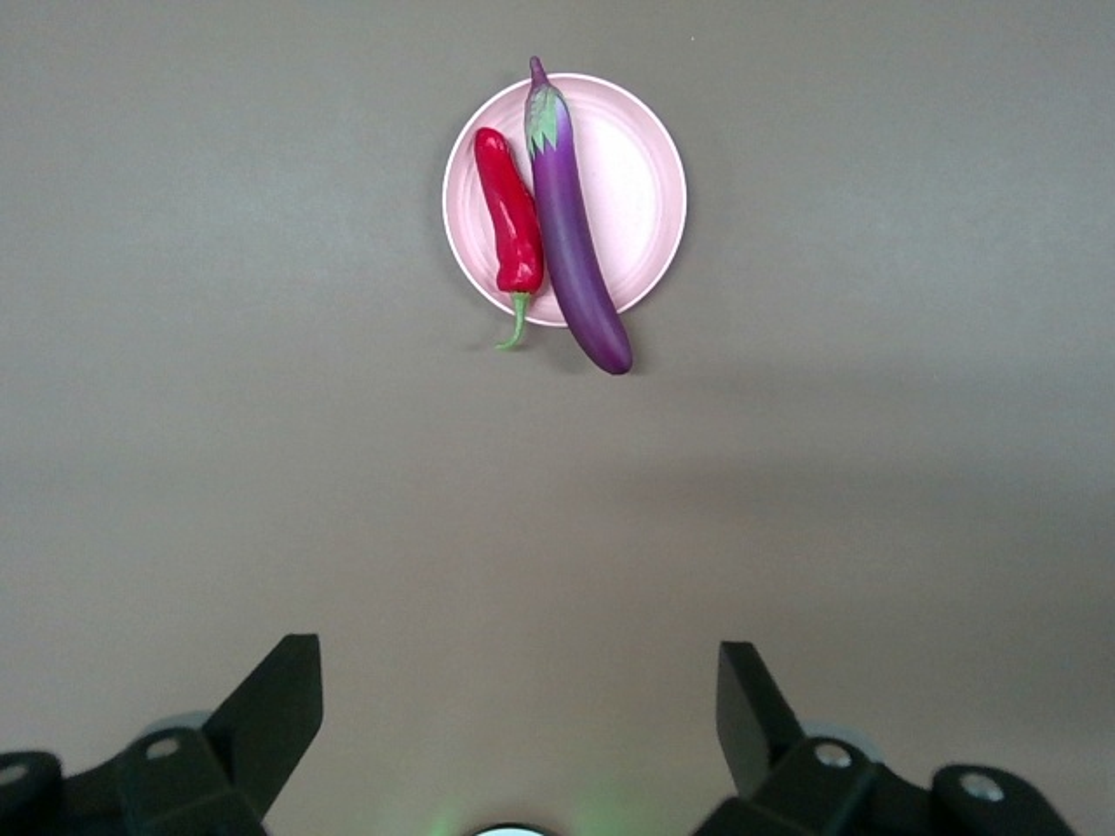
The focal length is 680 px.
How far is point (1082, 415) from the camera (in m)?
0.611
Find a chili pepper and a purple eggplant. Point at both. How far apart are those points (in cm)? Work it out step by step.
Chili pepper: pixel (509, 201), depth ≈ 54.2 cm
Purple eggplant: pixel (579, 286), depth ≈ 52.8 cm
Difference across the image ≈ 9.1 cm
Depth difference = 54.2 − 52.8 = 1.4 cm
Straight-line distance = √(difference across the image² + depth difference²) = √(9.1² + 1.4²) = 9.2 cm
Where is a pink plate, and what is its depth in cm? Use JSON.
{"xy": [633, 178], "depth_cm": 56.5}
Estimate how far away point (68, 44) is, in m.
0.546
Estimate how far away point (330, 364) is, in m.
0.598
